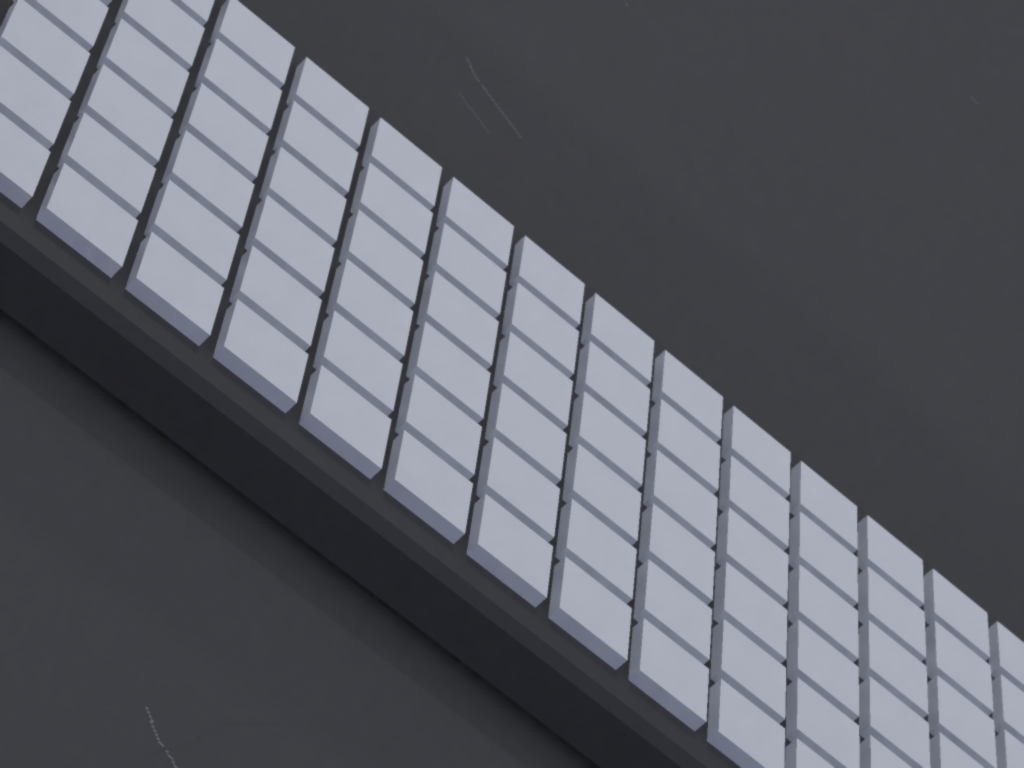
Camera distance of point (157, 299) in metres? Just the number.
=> 0.60
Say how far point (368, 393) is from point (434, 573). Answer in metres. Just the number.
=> 0.04
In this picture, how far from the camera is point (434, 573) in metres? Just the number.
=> 0.61
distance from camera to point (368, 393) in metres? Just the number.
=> 0.63
